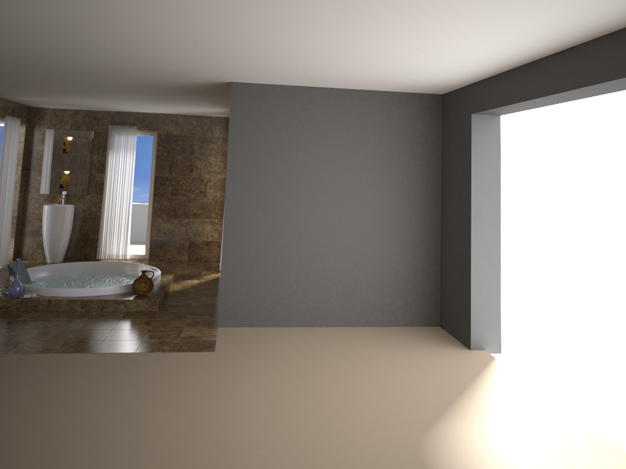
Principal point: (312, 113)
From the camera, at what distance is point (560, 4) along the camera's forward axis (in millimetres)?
2763

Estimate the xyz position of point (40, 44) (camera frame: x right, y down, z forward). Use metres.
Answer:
(-2.14, -0.54, 4.14)

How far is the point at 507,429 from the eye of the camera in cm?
337

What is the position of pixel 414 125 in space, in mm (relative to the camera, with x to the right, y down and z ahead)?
(1120, 136, 5814)

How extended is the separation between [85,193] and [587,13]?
819cm

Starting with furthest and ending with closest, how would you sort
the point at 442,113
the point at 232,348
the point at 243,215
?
1. the point at 442,113
2. the point at 243,215
3. the point at 232,348

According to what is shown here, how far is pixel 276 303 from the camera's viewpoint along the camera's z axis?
17.7 feet

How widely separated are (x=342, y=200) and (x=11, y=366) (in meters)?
3.22

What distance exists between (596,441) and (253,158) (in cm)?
363

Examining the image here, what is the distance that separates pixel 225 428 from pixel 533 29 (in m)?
3.09

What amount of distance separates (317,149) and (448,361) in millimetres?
2338

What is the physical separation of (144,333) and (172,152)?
4.41 m

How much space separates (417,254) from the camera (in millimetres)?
5665

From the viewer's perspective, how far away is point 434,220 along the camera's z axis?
18.8 ft

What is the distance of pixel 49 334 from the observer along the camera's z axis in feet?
16.0

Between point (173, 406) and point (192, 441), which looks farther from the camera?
point (173, 406)

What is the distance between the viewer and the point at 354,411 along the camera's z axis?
139 inches

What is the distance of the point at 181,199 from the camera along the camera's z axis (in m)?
9.06

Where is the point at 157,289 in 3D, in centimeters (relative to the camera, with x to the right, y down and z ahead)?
(-185, 211, 629)

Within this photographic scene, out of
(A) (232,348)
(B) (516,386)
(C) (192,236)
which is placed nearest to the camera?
(B) (516,386)

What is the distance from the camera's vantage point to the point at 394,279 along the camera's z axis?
560 centimetres

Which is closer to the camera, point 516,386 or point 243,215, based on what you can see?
point 516,386
